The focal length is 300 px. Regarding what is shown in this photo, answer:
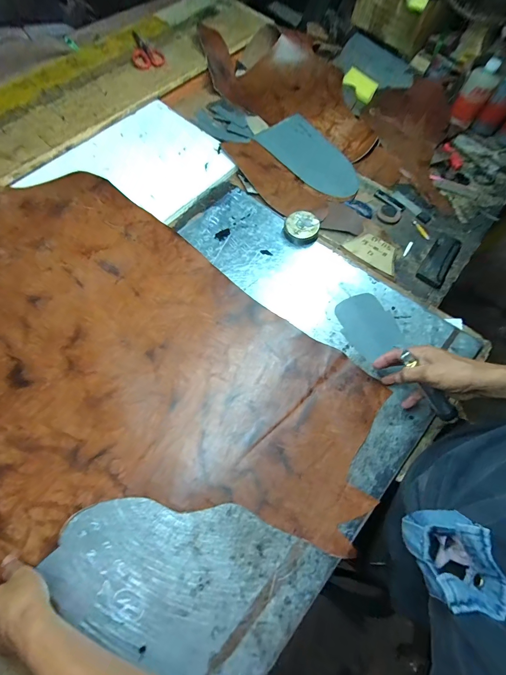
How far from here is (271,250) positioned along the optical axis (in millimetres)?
670

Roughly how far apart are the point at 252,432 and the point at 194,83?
3.218 ft

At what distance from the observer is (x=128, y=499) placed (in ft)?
1.544

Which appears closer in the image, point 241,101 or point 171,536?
point 171,536

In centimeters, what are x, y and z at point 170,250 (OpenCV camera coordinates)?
(-17.6, -18.7, 65.1)

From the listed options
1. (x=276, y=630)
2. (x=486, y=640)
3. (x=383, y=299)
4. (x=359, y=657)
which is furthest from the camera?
(x=359, y=657)

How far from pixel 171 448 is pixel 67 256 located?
1.478 ft

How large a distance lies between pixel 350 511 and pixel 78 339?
554 millimetres

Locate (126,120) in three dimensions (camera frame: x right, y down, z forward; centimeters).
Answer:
(-32.3, -55.4, 77.8)

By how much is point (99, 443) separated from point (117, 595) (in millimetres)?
209

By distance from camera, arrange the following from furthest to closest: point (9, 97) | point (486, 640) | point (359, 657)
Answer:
point (359, 657)
point (9, 97)
point (486, 640)

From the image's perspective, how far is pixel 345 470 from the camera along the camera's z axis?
489mm

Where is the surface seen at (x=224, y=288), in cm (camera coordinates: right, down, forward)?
(-5.9, -10.0, 62.4)

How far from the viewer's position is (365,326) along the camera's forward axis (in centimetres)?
59.4

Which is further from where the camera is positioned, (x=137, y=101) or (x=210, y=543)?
(x=137, y=101)

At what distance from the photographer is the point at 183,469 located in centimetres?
48.5

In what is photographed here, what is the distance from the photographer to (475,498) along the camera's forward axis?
0.306m

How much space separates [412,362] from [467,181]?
2.178 ft

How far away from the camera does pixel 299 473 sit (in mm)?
487

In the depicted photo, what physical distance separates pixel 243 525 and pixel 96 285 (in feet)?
1.692

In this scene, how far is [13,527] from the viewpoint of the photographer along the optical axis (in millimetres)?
448

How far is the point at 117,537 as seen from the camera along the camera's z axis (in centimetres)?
45.1

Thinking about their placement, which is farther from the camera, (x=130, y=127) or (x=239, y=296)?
(x=130, y=127)
